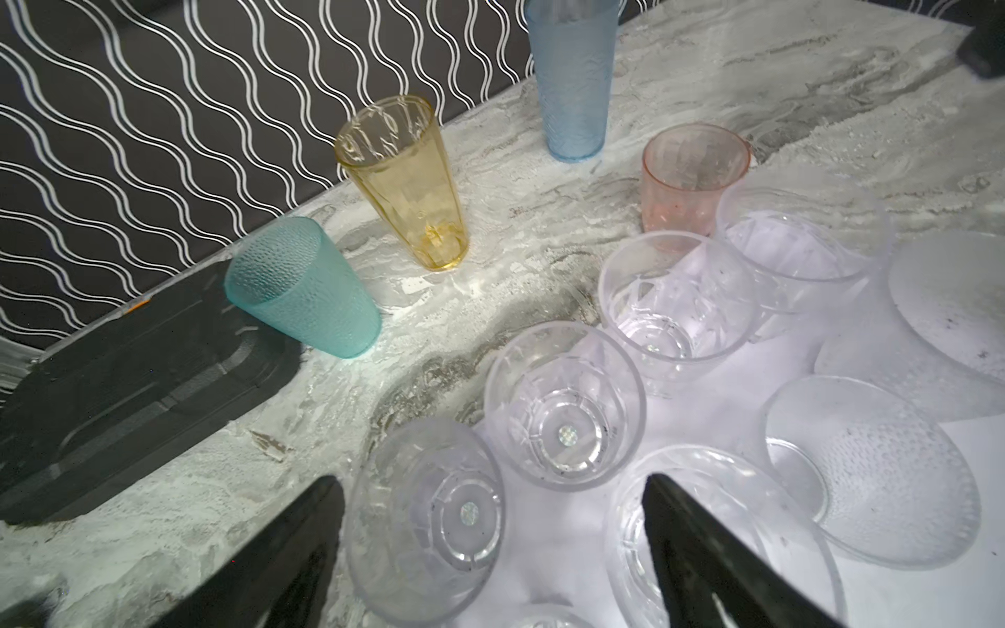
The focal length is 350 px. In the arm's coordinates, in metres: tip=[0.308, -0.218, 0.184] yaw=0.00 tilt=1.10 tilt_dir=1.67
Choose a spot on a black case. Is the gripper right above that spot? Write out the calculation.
Black case: pixel (172, 369)
Going straight down, the gripper lands at: (548, 535)
Offset right in the picture: about -0.295 m
Offset up in the picture: about 0.110 m
Picture right, in the arm's axes = (cos(yaw), sin(yaw)) = (cos(0.00), sin(0.00)) = (1.000, 0.000)
Picture up, in the arm's axes = (-sin(yaw), cos(yaw)) = (0.000, 1.000)
Move = offset right * picture right + offset up * picture up = -0.295 * (1.000, 0.000) + 0.110 * (0.000, 1.000) = (-0.295, 0.110) m
Goal = tip + move = (0.308, -0.218) + (-0.295, 0.110) = (0.013, -0.108) m
Distance to move = sqrt((-0.295)^2 + 0.110^2) = 0.315 m
Lined up (within 0.02 m)? 0.315 >= 0.02, so no
